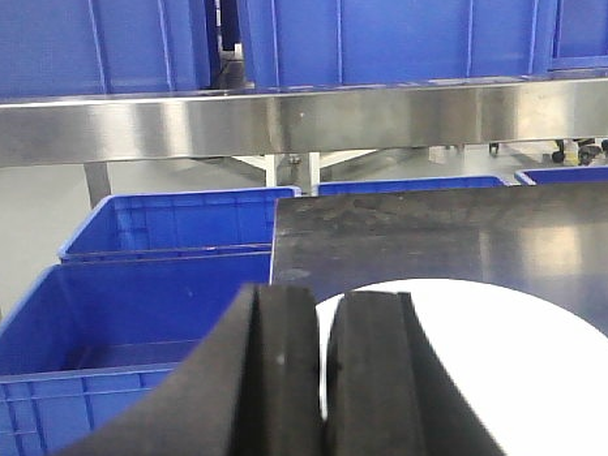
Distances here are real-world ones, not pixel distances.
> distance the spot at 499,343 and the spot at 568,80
Around 0.333m, point to point.
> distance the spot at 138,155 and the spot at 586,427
Around 0.466m, point to point.
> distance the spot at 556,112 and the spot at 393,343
Around 0.588m, point to point.
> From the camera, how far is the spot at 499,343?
Approximately 0.394m.
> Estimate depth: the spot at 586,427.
Approximately 0.316m.
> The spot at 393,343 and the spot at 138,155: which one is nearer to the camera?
The spot at 393,343 is closer.
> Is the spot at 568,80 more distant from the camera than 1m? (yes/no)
no
